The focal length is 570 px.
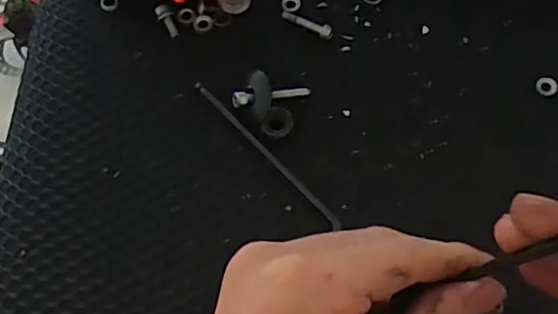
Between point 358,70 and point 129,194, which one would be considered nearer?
point 129,194

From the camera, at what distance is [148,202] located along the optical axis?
308 millimetres

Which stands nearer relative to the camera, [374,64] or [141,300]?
[141,300]

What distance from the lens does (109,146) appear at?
316 mm

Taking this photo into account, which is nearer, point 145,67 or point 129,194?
point 129,194

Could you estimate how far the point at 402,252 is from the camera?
0.185 metres

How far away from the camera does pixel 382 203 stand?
0.313 meters

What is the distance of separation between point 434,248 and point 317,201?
0.124m

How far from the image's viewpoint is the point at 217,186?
1.032 feet

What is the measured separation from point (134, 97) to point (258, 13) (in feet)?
0.306

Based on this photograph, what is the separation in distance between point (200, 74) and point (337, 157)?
0.309ft

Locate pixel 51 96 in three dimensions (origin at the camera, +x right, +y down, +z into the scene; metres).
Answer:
(-0.132, -0.035, 0.331)

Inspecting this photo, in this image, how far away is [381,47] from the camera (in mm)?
351

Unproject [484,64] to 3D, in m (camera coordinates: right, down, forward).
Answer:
(0.124, -0.055, 0.344)

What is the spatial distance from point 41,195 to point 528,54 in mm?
293

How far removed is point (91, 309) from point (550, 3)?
322 mm

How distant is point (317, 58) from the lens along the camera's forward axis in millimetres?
346

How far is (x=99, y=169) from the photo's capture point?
0.310 m

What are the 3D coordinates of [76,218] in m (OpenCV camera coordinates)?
(-0.107, 0.032, 0.304)

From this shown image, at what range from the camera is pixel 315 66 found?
34.4cm

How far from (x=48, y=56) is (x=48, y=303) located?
147mm
